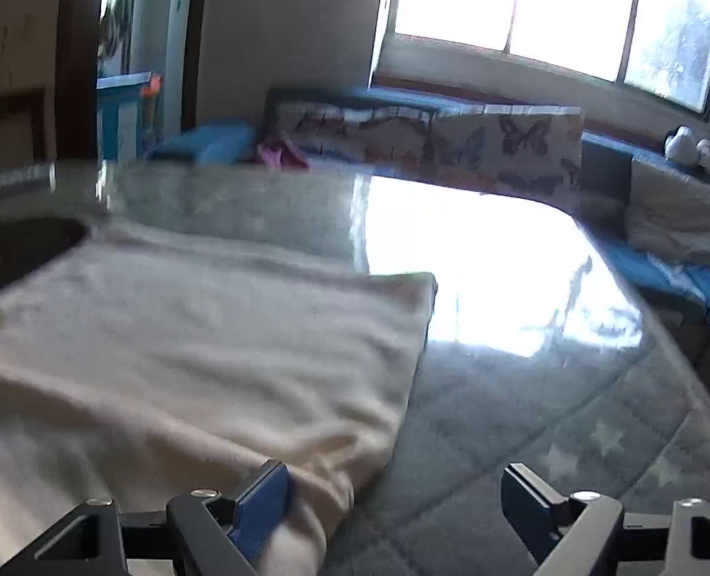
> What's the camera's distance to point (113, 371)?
22.2 centimeters
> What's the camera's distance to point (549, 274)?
40.3 centimeters
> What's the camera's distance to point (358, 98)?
185.0 centimeters
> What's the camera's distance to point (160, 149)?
134.6 centimeters
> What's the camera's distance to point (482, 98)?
221.8 centimeters
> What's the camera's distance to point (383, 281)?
33.4 centimeters
